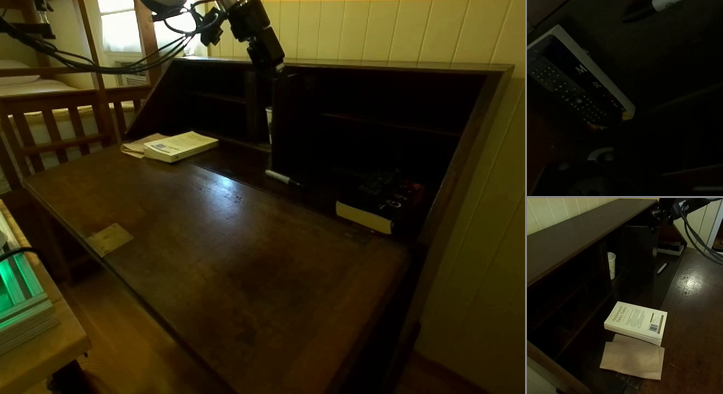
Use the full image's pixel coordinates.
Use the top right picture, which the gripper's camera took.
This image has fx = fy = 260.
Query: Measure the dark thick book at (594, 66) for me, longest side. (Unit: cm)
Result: 17.8 centimeters
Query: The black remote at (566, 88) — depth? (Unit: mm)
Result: 403 millimeters
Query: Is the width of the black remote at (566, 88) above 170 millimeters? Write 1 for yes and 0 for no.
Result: 0
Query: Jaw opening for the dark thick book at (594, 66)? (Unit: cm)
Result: 8.6 centimeters
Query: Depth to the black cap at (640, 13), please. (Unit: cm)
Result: 32.6 centimeters
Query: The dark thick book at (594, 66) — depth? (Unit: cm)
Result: 41.5 centimeters
